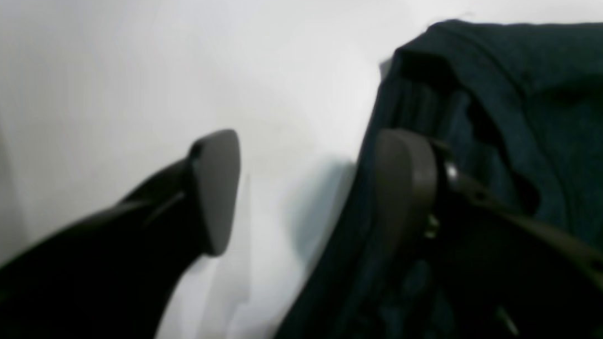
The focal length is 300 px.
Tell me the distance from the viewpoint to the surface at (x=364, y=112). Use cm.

14.1 cm

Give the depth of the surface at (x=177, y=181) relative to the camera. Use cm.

8.0 cm

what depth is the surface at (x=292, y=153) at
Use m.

0.139 m

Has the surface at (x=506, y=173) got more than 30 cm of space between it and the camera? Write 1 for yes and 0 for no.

0

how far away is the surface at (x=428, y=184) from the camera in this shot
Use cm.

7.8 cm

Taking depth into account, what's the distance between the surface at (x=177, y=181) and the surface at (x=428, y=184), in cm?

6.6 cm

